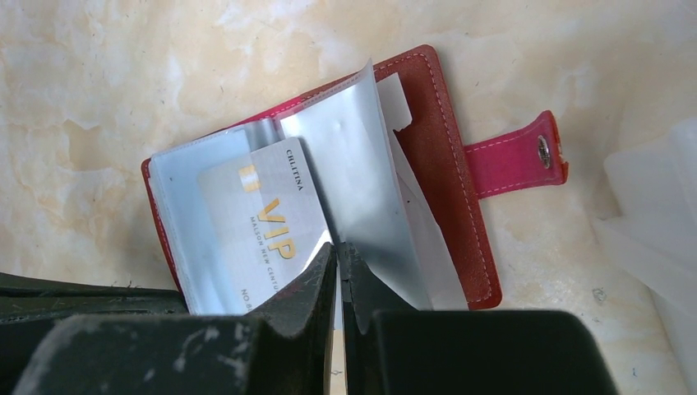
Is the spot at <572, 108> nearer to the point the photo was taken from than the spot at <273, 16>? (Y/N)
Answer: Y.
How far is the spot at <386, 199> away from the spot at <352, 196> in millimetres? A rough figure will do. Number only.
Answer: 15
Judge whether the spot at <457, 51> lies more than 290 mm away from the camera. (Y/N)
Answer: N.
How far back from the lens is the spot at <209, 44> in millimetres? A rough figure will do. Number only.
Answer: 172
